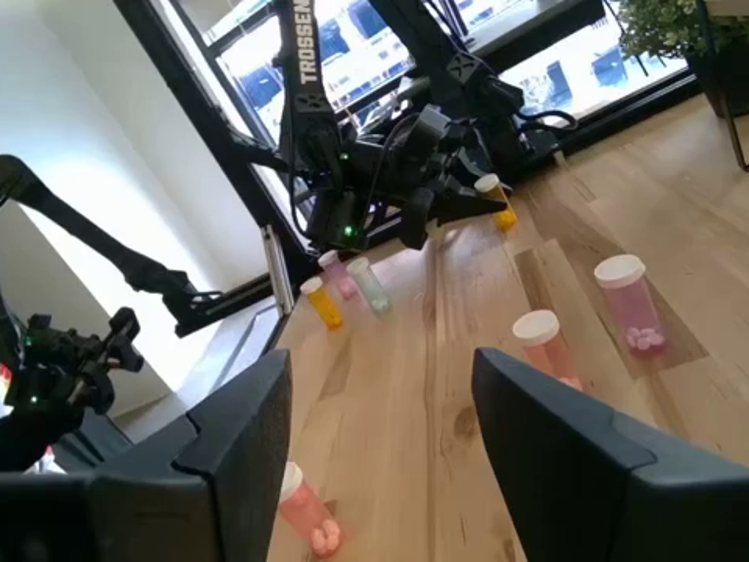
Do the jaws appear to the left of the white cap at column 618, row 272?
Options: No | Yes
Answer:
Yes
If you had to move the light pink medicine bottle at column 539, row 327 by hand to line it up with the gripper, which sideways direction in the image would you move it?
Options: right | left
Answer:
left
